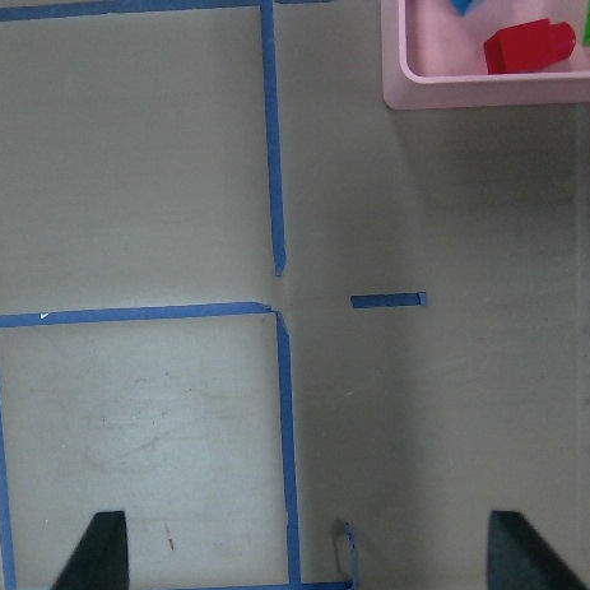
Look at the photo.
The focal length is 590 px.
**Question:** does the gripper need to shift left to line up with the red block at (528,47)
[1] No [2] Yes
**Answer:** [1] No

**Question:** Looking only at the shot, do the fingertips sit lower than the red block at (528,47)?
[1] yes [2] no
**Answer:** [1] yes

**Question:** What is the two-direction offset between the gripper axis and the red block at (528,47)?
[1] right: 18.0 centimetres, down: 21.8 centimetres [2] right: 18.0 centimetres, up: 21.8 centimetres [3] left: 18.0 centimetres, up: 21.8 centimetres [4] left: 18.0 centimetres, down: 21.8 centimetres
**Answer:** [2] right: 18.0 centimetres, up: 21.8 centimetres

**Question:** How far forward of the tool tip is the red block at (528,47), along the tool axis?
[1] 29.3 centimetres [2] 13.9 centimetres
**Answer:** [1] 29.3 centimetres

